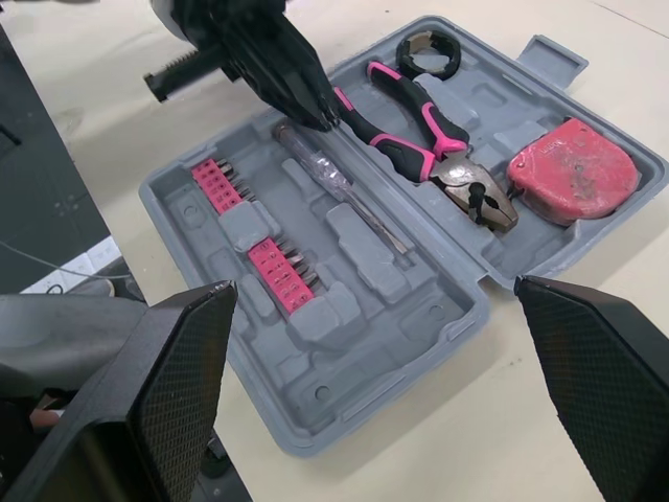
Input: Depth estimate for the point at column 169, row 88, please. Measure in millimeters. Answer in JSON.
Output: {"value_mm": 221}
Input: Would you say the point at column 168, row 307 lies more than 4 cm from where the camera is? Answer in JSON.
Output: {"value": true}
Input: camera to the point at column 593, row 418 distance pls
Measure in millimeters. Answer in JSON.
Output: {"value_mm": 73}
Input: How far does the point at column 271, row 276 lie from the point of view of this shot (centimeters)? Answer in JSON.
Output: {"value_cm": 22.4}
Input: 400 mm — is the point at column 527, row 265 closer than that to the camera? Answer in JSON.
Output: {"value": true}
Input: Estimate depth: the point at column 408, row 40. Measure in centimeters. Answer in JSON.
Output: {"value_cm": 29.0}
